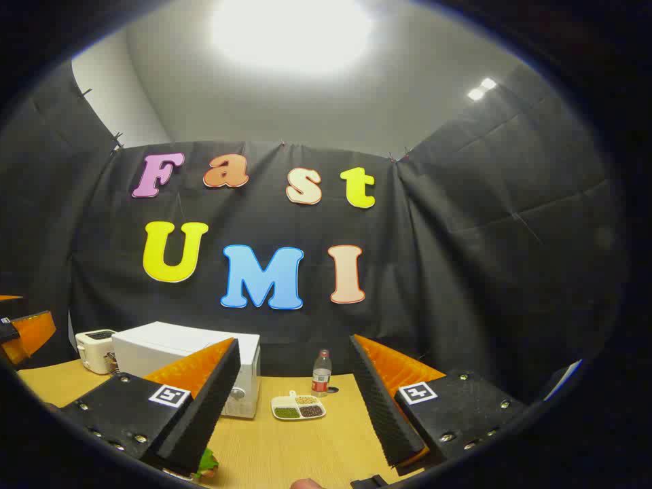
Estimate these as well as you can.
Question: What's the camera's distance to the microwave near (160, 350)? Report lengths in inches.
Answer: It's roughly 14.1 in from the lens.

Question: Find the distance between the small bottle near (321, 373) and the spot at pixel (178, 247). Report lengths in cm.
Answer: roughly 81.6 cm

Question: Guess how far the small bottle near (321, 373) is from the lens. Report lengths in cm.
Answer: Roughly 60.2 cm.

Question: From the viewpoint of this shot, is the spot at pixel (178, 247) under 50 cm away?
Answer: No.

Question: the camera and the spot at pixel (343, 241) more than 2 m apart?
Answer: No.

